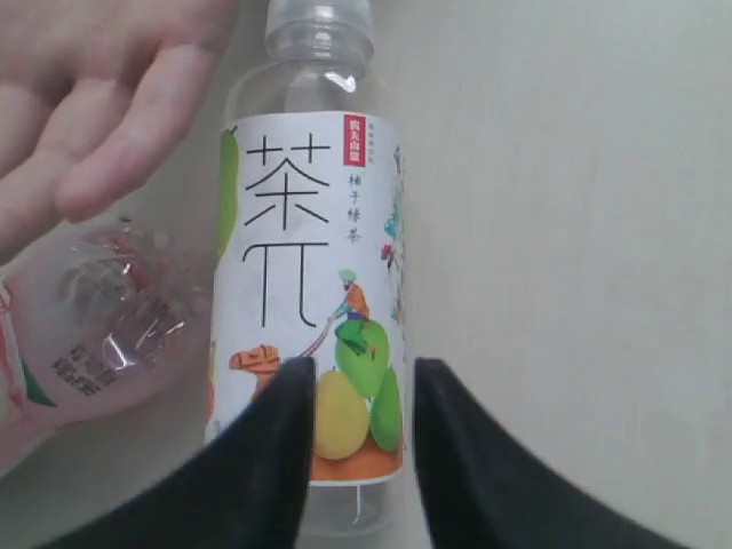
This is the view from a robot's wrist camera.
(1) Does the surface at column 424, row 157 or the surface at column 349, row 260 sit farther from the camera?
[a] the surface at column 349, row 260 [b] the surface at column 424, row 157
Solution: [b] the surface at column 424, row 157
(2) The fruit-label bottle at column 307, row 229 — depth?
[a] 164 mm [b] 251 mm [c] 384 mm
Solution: [a] 164 mm
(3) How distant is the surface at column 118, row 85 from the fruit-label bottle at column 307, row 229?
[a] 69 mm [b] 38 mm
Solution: [a] 69 mm
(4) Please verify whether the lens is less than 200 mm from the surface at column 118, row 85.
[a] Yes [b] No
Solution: [a] Yes
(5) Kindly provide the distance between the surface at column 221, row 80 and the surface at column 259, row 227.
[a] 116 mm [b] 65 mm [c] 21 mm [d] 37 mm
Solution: [a] 116 mm
